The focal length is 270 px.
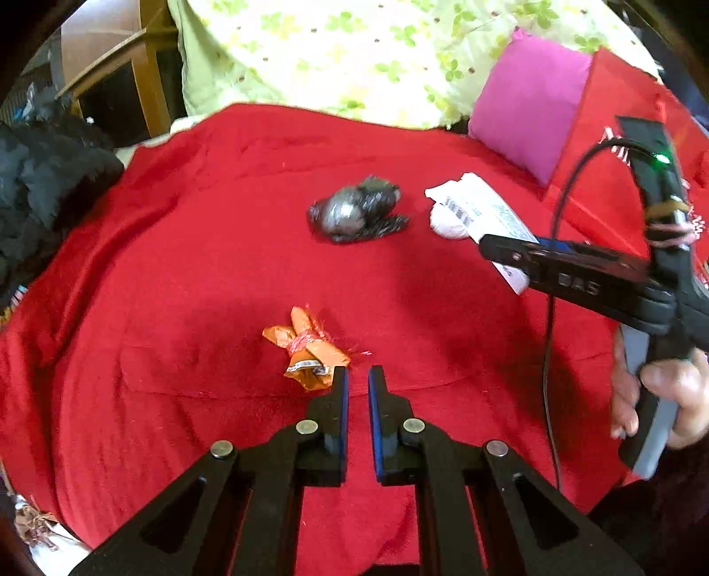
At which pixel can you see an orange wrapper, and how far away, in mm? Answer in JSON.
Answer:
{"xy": [306, 350], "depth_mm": 208}

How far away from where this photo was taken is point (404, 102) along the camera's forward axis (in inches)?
24.18

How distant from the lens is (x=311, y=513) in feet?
0.478

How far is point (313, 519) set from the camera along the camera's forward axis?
0.471 ft

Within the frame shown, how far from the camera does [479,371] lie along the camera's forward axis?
0.666 feet

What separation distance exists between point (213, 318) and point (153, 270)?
13.7 cm

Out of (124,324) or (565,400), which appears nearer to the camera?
(565,400)

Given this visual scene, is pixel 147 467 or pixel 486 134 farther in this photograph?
pixel 486 134

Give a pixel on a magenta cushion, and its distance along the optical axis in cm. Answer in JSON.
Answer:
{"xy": [527, 107], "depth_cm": 35.6}

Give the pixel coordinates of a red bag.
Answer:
[612, 146]

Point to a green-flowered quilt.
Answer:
[355, 49]

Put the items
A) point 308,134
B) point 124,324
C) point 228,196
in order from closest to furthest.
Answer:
point 124,324
point 228,196
point 308,134

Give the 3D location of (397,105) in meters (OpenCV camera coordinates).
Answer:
(0.123, -0.563, 0.614)

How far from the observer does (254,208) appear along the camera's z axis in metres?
0.341

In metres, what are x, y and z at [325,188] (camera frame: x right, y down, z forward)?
(-0.042, -0.165, 0.364)

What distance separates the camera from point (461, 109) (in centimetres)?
63.6

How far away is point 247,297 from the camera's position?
0.252 meters

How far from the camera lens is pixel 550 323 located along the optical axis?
224 millimetres

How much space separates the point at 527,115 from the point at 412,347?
53.8 centimetres

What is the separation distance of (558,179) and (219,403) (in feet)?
1.759

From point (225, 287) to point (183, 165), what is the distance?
1.063 feet
